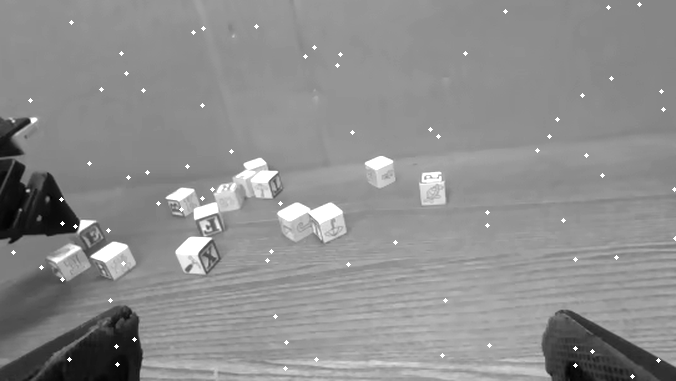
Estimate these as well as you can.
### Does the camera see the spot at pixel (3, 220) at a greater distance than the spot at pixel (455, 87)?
no

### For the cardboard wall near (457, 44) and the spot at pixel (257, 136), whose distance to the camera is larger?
the spot at pixel (257, 136)

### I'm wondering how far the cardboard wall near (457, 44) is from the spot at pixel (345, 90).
approximately 0.169 m

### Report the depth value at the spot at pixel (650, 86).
approximately 0.518 m

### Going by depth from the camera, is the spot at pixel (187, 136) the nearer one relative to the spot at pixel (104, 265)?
no

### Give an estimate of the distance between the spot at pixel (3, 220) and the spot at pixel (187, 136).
approximately 0.329 m

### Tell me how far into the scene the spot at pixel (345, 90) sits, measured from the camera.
approximately 0.598 m

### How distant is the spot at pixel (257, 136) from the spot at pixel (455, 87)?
approximately 0.319 m

